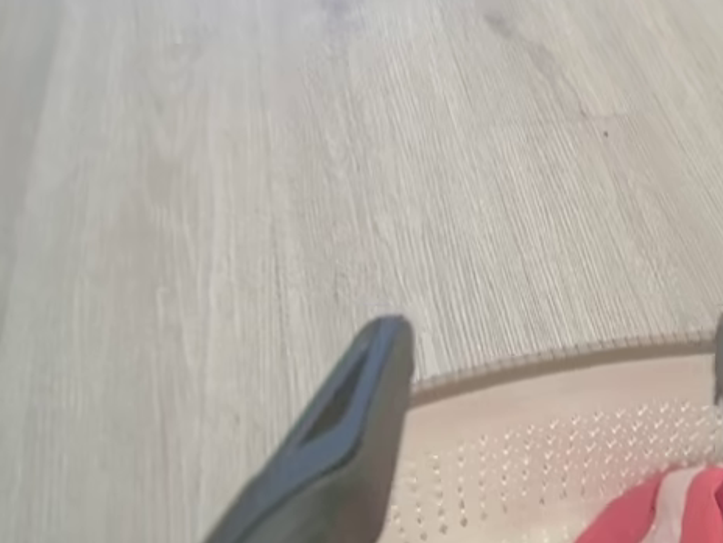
For my depth test, please say which of the basket seen at x=529, y=457 and point x=549, y=52 is the farther object.
point x=549, y=52
From where this photo was taken, how far away is point x=145, y=336? I need it in centimetres. Number only.
60.4
Between point x=145, y=336 and point x=549, y=52, what's the distance? I need it in centimetres. Number only.
46.7
